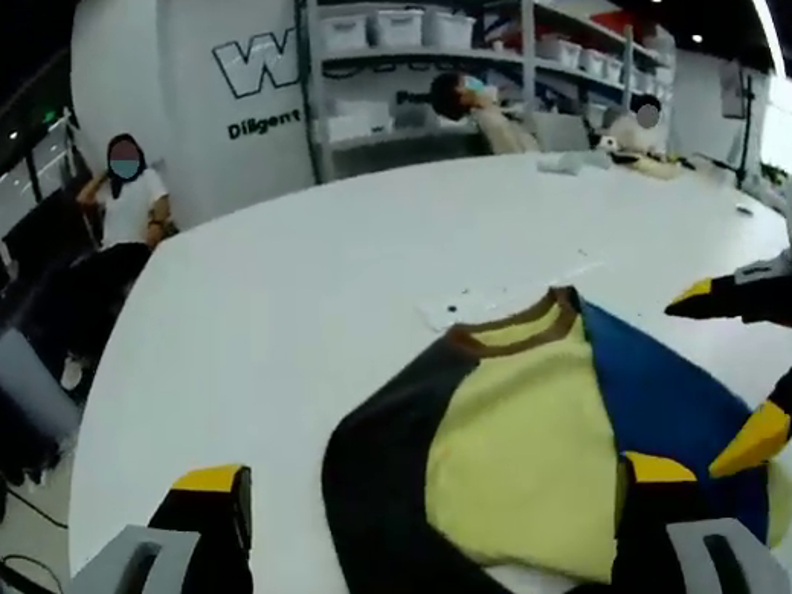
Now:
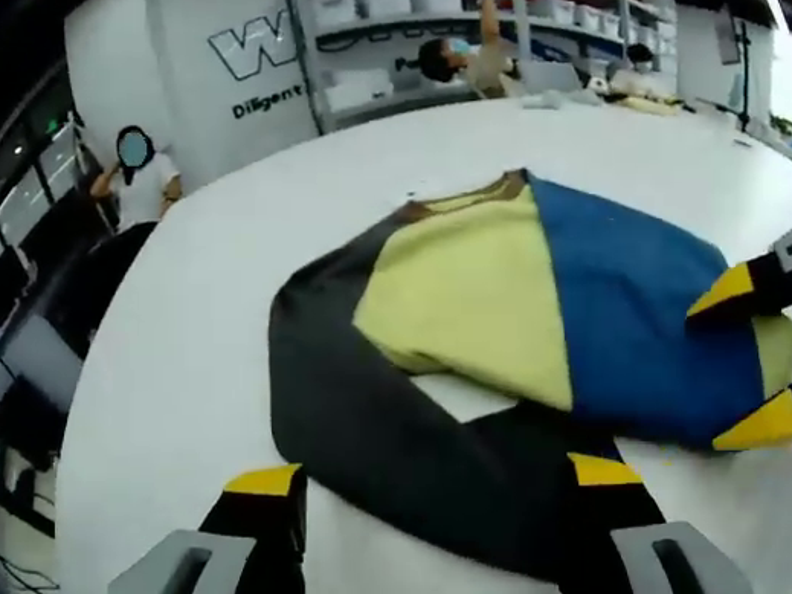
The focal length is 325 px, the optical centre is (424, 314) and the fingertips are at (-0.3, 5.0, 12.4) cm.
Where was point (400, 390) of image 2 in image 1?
[476, 584]
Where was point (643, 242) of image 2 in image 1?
[687, 400]
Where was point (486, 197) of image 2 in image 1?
[538, 331]
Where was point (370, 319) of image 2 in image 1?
[440, 504]
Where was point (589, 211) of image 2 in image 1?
[639, 357]
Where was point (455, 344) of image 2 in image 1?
[527, 535]
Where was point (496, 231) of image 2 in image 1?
[555, 384]
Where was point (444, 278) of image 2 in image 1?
[512, 452]
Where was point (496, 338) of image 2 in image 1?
[563, 526]
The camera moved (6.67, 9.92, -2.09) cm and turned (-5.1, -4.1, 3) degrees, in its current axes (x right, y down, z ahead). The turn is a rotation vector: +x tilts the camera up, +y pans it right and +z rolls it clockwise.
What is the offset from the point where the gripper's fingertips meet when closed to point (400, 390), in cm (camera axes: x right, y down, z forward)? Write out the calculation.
In image 1: (476, 584)
Lens distortion: too large to triangulate
Estimated depth ≈ 16.0 cm
Right of the camera = (x - centre x) × depth / focal length = (400 - 424) × 16.0 / 325 = -1.2 cm
Down from the camera = (y - centre y) × depth / focal length = (390 - 314) × 16.0 / 325 = 3.7 cm
From the fingertips = (right, down, depth) - fingertips = (-1.2, 3.7, 16.0) - (-0.3, 5.0, 12.4) = (-0.9, -1.3, 3.6) cm
Between the fingers? no
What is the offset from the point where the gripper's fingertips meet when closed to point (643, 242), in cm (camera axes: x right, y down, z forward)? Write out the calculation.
In image 1: (687, 400)
Lens distortion: too large to triangulate
Estimated depth ≈ 19.6 cm
Right of the camera ≈ 16.1 cm
Down from the camera ≈ -5.4 cm
From the fingertips = (right, down, depth) - fingertips = (16.1, -5.4, 19.6) - (-0.3, 5.0, 12.4) = (16.4, -10.4, 7.2) cm
Between the fingers? no
